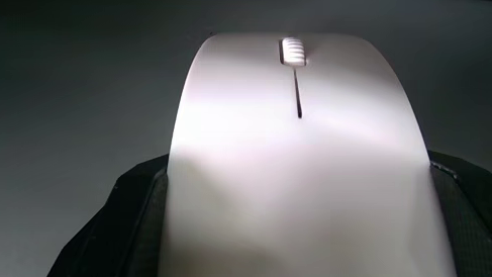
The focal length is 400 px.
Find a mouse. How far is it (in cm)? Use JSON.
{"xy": [307, 255], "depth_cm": 7.2}
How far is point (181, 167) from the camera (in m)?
0.081
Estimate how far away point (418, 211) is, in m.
0.079
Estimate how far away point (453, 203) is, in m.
0.076
